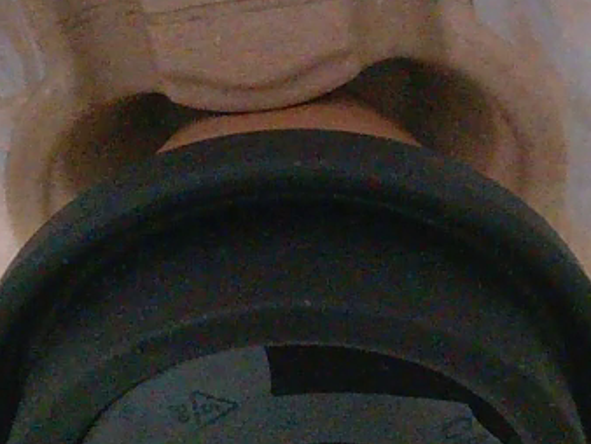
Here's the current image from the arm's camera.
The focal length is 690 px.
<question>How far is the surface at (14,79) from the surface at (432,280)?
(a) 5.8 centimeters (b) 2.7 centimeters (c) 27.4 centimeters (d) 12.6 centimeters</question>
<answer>d</answer>
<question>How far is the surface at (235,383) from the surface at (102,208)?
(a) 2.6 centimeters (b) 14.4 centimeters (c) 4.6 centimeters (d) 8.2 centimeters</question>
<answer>a</answer>
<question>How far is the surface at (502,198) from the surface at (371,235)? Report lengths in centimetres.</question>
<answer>1.8 centimeters</answer>
